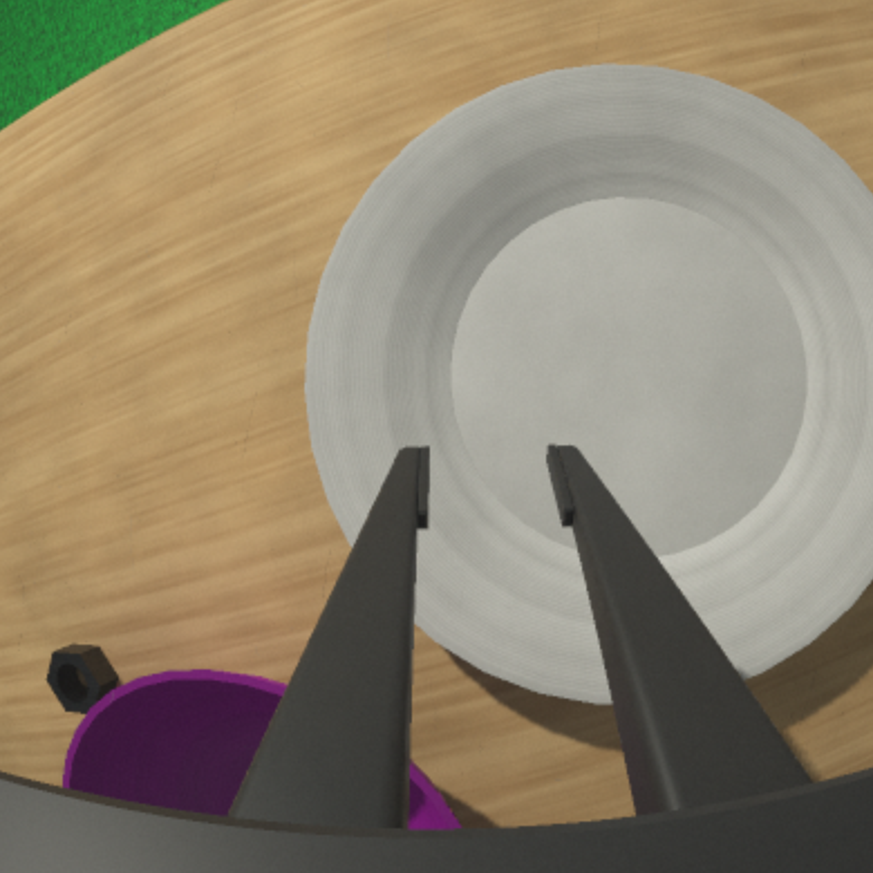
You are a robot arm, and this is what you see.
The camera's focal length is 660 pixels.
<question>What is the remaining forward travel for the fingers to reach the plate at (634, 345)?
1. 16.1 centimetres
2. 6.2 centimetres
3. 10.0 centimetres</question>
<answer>2. 6.2 centimetres</answer>
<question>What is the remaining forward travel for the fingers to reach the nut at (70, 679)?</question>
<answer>2.0 centimetres</answer>
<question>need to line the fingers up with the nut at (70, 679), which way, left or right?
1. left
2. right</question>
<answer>1. left</answer>
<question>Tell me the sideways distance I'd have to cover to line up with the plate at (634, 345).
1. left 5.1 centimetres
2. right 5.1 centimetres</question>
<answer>2. right 5.1 centimetres</answer>
